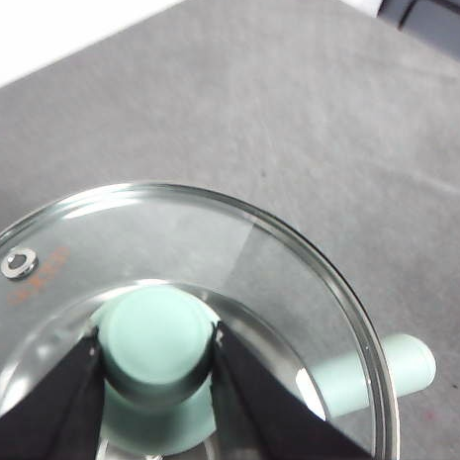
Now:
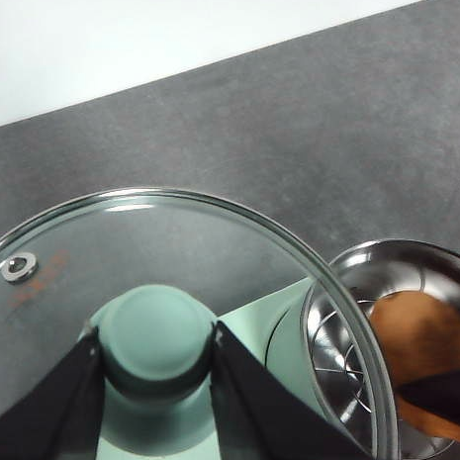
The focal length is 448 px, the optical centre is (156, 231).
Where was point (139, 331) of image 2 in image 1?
moved
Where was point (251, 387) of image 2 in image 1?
on the gripper
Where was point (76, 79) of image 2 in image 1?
out of view
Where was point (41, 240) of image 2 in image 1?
moved
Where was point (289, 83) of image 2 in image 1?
[63, 106]
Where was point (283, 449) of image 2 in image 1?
on the gripper
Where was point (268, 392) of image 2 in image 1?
on the gripper
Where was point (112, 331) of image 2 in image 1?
moved
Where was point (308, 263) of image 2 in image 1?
moved
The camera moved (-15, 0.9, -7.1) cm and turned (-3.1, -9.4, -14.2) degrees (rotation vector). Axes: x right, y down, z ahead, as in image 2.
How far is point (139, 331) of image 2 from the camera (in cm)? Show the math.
Same point in image 1: it moved, so can't triangulate
Depth ~ 11.1 cm
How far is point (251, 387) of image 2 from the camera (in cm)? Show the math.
Same point in image 1: it moves with the camera, so can't triangulate
Depth ~ 8.7 cm
